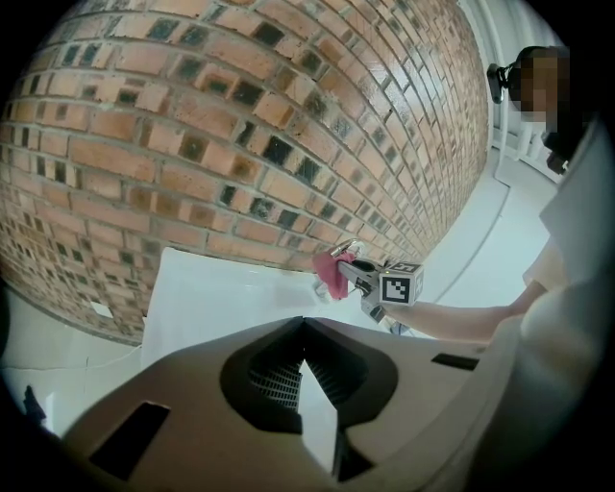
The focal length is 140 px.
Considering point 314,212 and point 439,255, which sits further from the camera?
point 439,255

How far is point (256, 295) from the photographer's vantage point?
375 millimetres

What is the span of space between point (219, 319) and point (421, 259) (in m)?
1.655

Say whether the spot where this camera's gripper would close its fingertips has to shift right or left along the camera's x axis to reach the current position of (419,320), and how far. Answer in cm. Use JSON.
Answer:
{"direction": "right", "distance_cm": 24.1}

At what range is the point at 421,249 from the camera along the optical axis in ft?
3.273

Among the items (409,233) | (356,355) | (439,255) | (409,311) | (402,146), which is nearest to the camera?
(356,355)

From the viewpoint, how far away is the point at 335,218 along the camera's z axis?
1.383 feet

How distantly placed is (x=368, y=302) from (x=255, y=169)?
0.375 meters

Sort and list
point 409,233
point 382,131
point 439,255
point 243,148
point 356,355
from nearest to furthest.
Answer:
point 356,355, point 243,148, point 382,131, point 409,233, point 439,255

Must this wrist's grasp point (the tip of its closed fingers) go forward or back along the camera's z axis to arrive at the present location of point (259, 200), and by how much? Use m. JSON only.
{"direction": "forward", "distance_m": 0.191}

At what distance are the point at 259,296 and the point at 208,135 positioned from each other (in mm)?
389

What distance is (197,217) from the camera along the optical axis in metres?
0.264

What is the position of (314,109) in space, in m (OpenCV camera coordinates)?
(0.019, -0.259, 0.221)

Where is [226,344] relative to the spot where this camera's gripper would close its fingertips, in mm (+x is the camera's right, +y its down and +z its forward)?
(-49, 0, -50)

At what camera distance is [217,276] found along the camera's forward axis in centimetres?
33.0

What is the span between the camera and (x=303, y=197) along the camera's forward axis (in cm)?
33.8

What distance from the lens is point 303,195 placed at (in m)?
0.335

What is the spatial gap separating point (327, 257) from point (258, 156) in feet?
0.937

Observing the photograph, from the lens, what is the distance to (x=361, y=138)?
0.292m

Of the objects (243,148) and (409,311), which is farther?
(409,311)

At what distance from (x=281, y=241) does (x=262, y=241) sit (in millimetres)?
51

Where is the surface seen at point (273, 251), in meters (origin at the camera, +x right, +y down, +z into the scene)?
(-0.090, 0.026, 0.406)

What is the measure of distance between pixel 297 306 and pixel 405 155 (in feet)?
1.982

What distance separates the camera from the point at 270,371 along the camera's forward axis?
0.206 feet

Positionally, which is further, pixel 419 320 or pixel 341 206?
pixel 341 206

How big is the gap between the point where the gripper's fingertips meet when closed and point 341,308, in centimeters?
52.6

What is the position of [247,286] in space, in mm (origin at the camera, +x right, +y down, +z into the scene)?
(-158, 123, 372)
